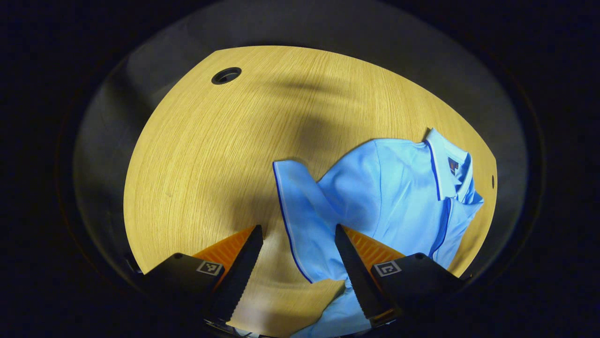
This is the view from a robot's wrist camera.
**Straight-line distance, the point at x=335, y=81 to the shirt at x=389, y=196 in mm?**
215 mm

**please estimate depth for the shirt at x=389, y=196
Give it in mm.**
164 mm

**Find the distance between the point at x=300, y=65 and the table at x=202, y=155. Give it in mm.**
239 mm

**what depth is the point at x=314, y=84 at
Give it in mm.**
197 mm

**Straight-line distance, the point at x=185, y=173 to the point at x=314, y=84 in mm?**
244 mm

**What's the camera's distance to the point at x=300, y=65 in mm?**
207 mm

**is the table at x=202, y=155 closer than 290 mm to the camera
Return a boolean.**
true

